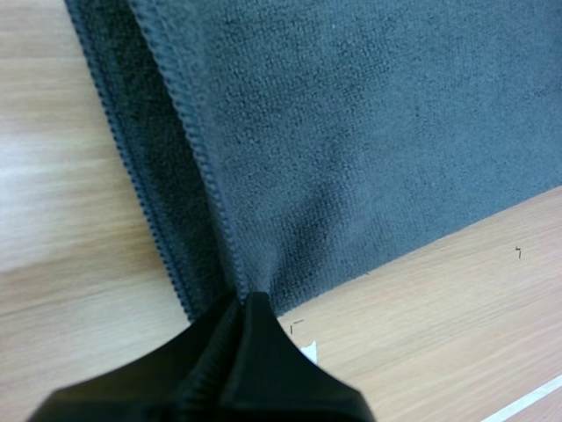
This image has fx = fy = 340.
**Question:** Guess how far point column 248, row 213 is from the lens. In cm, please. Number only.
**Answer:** 13.1

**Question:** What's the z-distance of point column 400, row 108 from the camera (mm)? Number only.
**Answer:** 151

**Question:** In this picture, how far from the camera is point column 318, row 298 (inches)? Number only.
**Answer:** 6.4

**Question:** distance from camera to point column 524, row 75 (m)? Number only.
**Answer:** 0.175

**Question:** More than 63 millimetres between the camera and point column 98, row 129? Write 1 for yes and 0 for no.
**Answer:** 1

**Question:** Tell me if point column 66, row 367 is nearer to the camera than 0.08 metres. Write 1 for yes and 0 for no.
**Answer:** 0

